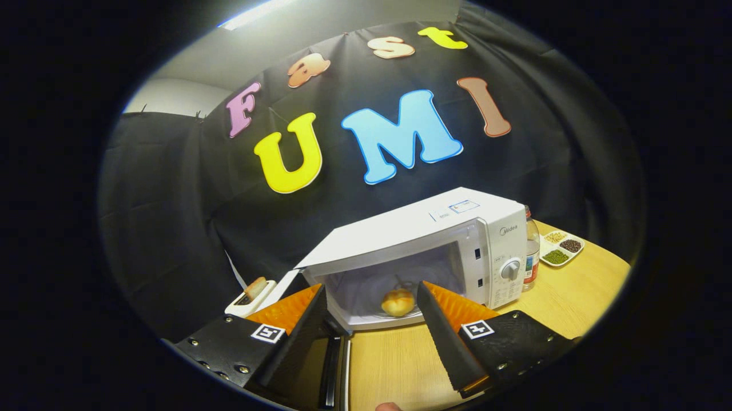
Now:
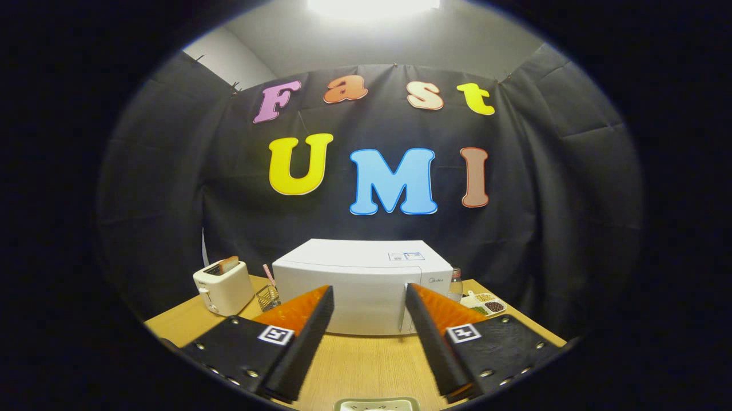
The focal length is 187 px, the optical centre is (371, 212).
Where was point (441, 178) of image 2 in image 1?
[452, 114]
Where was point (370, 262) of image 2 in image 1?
[415, 229]
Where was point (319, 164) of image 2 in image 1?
[312, 146]
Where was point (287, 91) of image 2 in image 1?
[249, 95]
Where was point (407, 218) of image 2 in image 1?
[434, 168]
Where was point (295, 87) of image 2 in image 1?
[256, 88]
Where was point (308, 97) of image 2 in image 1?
[273, 91]
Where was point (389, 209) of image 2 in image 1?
[409, 164]
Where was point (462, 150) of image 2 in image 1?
[458, 82]
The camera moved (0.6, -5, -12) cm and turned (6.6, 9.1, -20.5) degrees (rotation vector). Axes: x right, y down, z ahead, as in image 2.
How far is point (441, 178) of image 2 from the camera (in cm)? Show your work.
Match in image 1: (452, 114)
Lens distortion: too large to triangulate
Depth by eye ≈ 70.6 cm
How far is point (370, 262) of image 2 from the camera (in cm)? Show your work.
Match in image 1: (415, 229)
Lens distortion: too large to triangulate
Depth by eye ≈ 38.6 cm
